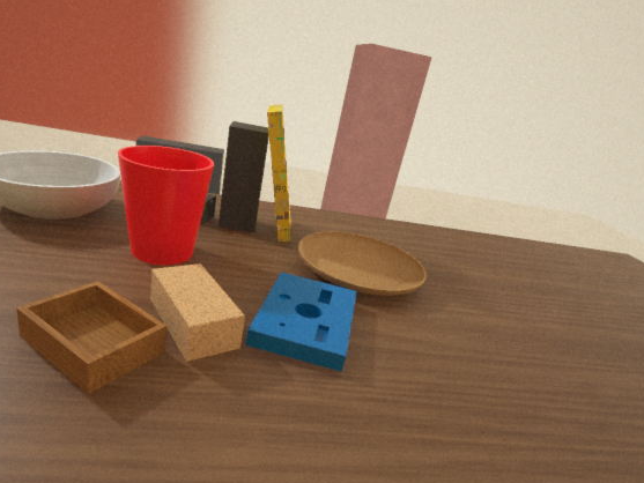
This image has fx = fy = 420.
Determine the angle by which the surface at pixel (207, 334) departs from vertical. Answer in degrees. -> Approx. 0°.
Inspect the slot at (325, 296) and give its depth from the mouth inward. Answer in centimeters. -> Approx. 1 cm.
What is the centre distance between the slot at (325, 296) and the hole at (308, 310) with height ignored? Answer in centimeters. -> Approx. 4 cm.
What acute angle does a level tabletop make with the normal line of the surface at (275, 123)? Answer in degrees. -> Approx. 0°.
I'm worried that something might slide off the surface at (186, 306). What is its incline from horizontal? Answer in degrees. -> Approx. 1°.
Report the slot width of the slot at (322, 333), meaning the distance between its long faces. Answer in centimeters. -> Approx. 1 cm.
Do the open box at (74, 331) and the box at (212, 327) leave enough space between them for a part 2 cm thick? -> No.
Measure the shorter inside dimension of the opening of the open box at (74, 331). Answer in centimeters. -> Approx. 5 cm.
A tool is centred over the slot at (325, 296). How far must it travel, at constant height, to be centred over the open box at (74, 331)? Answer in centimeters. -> Approx. 20 cm.
